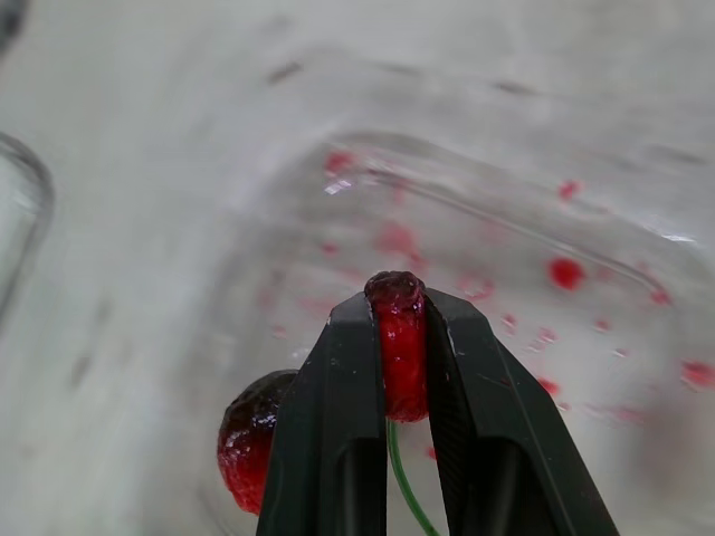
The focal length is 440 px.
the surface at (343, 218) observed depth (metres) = 0.13
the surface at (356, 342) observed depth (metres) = 0.07
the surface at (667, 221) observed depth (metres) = 0.10
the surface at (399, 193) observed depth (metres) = 0.12
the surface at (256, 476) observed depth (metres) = 0.09
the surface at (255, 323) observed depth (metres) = 0.13
